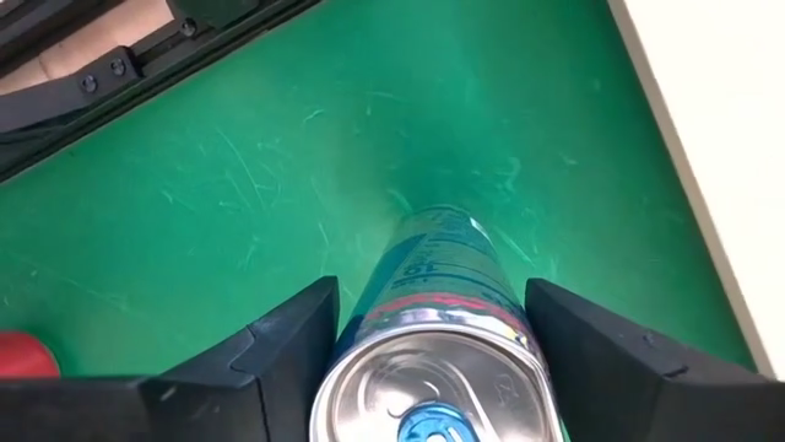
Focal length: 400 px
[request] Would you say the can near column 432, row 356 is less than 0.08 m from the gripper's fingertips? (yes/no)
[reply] yes
